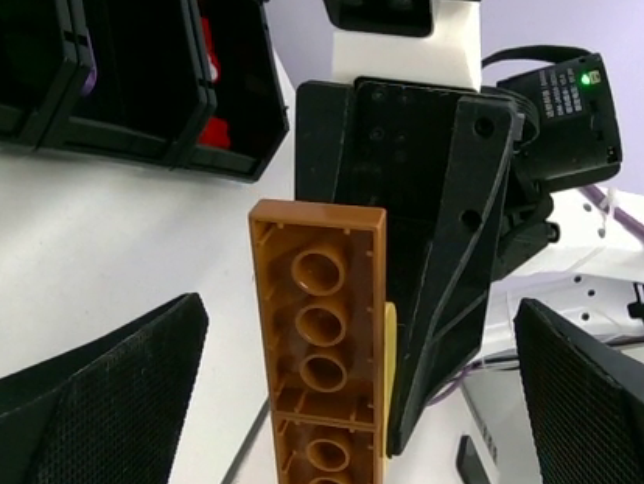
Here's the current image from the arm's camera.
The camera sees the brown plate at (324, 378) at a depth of 16.8 centimetres.
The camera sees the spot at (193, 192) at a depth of 57.7 centimetres.
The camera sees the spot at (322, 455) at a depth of 18.2 centimetres.
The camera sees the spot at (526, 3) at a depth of 68.4 centimetres.
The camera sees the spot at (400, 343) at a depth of 20.5 centimetres.
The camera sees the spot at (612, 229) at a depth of 39.4 centimetres.
